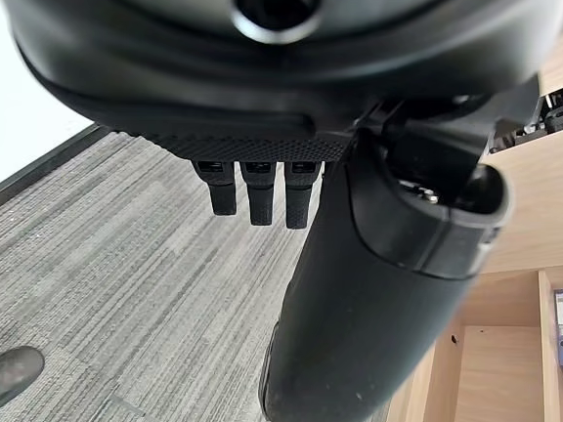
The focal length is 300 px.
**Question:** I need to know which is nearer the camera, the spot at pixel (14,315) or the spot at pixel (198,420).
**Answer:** The spot at pixel (14,315) is the nearer one.

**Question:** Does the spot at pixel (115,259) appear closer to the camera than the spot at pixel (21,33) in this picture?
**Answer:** nope

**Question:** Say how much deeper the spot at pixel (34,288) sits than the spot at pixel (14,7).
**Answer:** Around 459 mm, I think.

